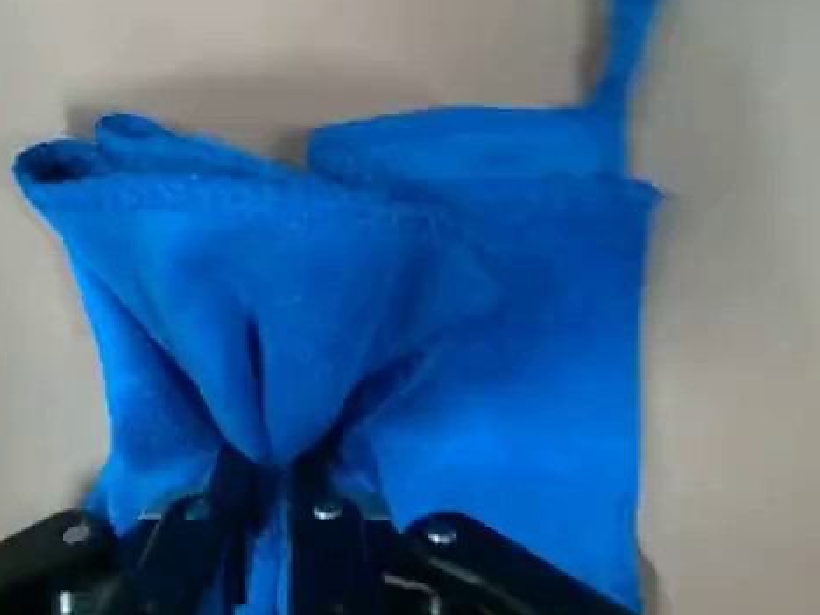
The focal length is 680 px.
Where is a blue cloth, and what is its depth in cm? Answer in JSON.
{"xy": [426, 289], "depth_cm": 13.4}
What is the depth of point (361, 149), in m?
0.137
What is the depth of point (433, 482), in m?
0.150
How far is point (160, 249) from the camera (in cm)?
12.6
